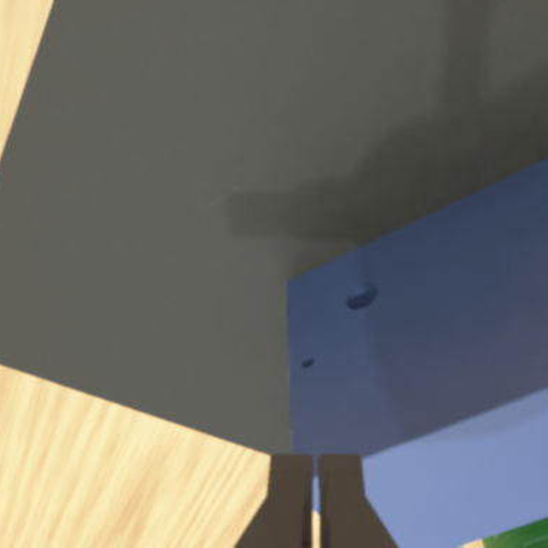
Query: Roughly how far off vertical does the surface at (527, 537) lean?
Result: 0°
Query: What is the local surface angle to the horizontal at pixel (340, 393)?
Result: 90°
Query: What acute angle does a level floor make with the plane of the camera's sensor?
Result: 35°
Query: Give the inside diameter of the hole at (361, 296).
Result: 14 millimeters
